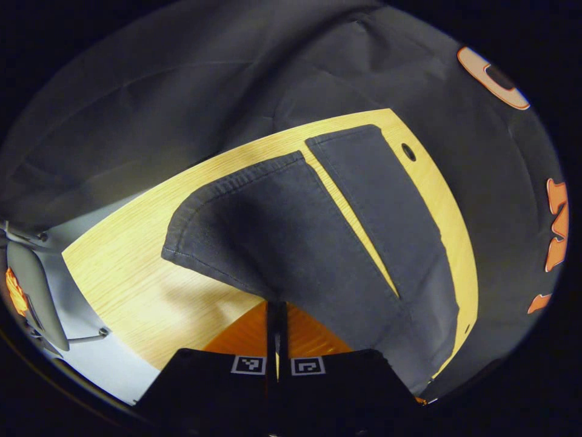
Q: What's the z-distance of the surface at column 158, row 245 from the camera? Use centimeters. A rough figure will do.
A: 16 centimeters
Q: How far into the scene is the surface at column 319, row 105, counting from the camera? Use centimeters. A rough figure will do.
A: 61 centimeters
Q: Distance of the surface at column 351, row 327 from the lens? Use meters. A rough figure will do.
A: 0.21 meters
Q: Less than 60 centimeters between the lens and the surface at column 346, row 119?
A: yes
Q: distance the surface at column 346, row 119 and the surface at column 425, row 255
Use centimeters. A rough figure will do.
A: 34 centimeters
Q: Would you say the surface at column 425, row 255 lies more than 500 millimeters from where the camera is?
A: no
